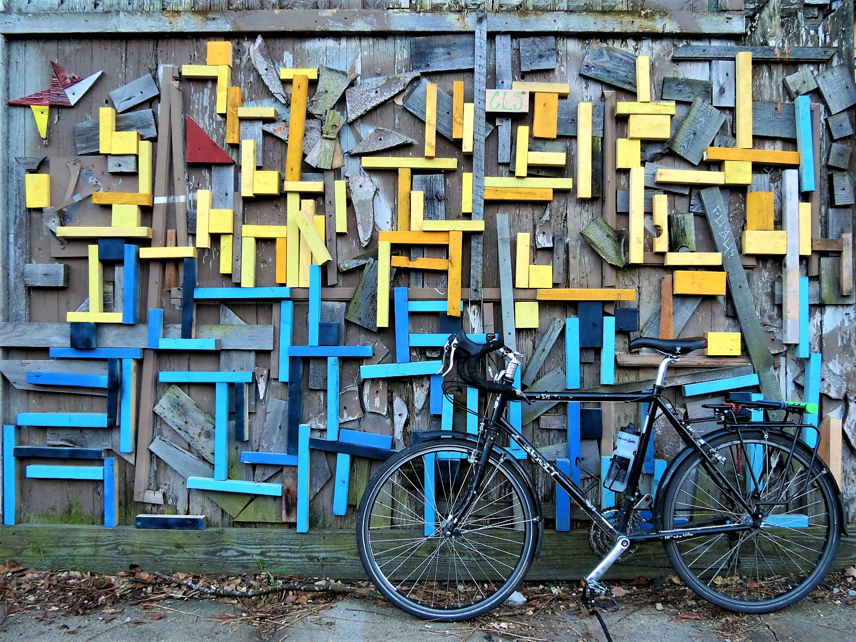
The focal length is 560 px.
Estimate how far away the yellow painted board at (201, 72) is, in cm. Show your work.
Opposite edges: (180, 71), (218, 72)
Actual size ≈ 21.2 cm
Apparent size = √((218 - 180)² + (72 - 71)²) = 38 px
Distance = focal length · actual size / apparent size = 560 · 21.2 / 38 = 312.4 cm
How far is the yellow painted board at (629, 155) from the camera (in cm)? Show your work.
Opposite edges: (628, 138), (628, 168)
Actual size ≈ 16.9 cm
Apparent size = 168 - 138 = 30 px
Distance = focal length · actual size / apparent size = 560 · 16.9 / 30 = 315.5 cm
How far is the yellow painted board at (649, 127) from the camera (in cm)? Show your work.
Opposite edges: (628, 127), (670, 127)
Actual size ≈ 23.8 cm
Apparent size = 670 - 628 = 42 px
Distance = focal length · actual size / apparent size = 560 · 23.8 / 42 = 317.3 cm
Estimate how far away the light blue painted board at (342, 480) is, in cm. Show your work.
Opposite edges: (343, 453), (339, 515)
Actual size ≈ 34.6 cm
Apparent size = √((343 - 339)² + (515 - 453)²) = 62 px
Distance = focal length · actual size / apparent size = 560 · 34.6 / 62 = 312.5 cm
